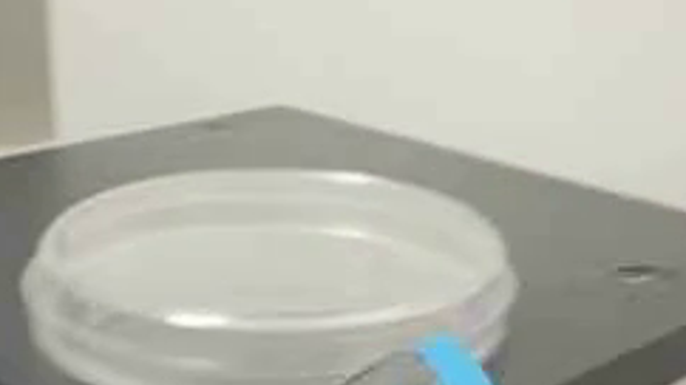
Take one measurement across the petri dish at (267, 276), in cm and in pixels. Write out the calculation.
Physical span ≈ 8.9 cm
Opposite edges: (24, 291), (517, 291)
Span in the image = 517 - 24 = 493 px
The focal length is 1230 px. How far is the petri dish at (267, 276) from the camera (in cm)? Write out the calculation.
Distance from the camera = focal length × physical span / span in the image = 1230 × 8.9 / 493 = 22.2 cm
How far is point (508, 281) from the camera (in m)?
0.225
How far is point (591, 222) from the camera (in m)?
0.287
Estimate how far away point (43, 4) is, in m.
0.359
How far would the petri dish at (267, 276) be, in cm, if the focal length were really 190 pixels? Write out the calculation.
Distance from the camera = focal length × physical span / span in the image = 190 × 8.9 / 493 = 3.4 cm
